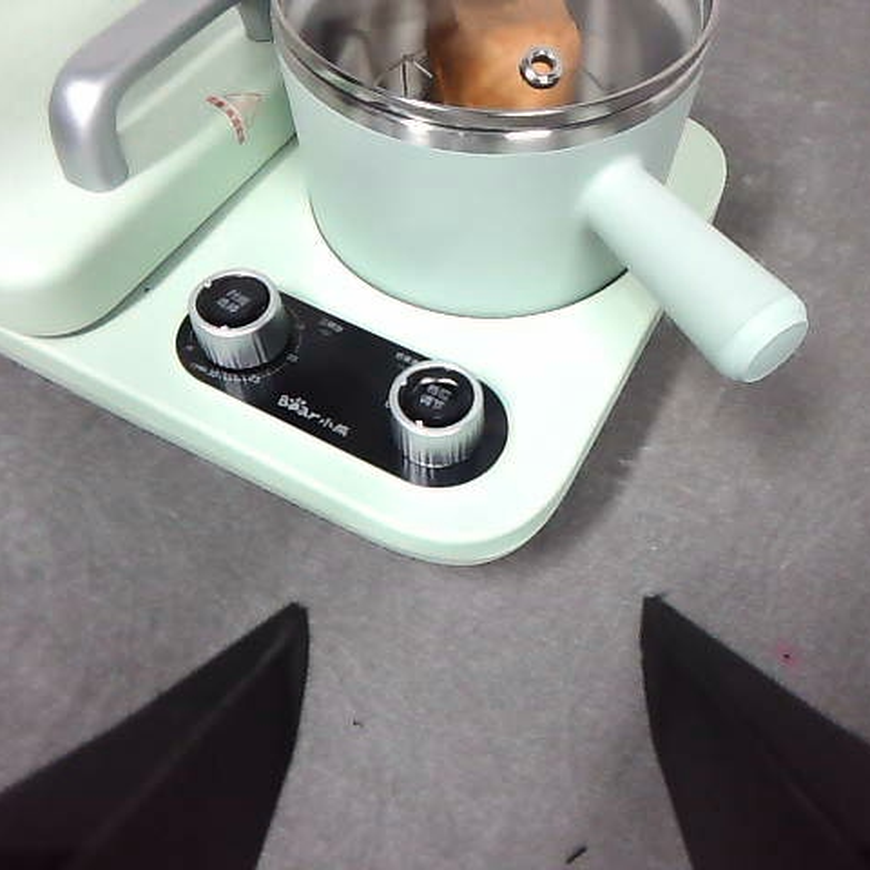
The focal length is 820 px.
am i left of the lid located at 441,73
no
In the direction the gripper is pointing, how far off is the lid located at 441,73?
0.240 m
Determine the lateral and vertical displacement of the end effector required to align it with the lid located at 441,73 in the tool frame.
left 0.013 m, up 0.087 m
